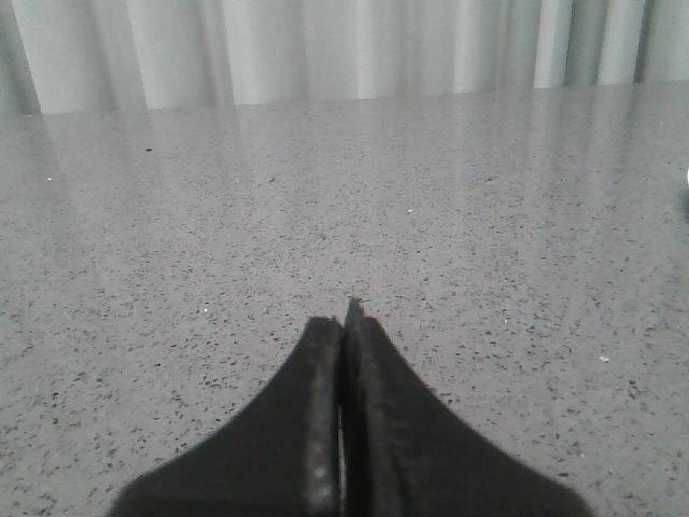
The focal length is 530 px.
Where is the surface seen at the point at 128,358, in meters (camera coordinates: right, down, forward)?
(-0.100, 0.057, 0.244)

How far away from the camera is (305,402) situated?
0.081 metres

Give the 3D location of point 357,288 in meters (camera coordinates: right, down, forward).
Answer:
(0.007, 0.029, 0.286)

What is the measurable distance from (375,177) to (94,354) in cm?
26.4

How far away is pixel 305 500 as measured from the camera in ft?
0.184

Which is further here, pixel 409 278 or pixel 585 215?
pixel 585 215

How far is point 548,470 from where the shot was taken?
0.178 metres

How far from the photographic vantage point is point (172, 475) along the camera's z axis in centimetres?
6.1

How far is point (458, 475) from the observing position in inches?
2.50

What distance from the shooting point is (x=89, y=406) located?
21.8 cm

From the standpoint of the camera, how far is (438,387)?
215 millimetres

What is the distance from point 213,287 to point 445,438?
24.2 centimetres

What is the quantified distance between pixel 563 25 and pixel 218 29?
0.454 meters

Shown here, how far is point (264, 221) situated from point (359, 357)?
28.5 centimetres

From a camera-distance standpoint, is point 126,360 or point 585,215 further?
point 585,215

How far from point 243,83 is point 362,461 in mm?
707

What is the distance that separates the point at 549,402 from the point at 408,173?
0.268 metres

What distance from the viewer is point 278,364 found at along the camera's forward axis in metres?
0.233

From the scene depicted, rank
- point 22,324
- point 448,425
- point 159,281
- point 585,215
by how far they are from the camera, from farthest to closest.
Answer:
point 585,215
point 159,281
point 22,324
point 448,425

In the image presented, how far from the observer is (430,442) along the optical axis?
0.071m

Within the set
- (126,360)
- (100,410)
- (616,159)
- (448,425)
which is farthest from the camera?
(616,159)

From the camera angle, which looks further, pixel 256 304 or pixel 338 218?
pixel 338 218

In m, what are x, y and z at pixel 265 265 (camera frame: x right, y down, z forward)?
(-0.048, 0.018, 0.316)
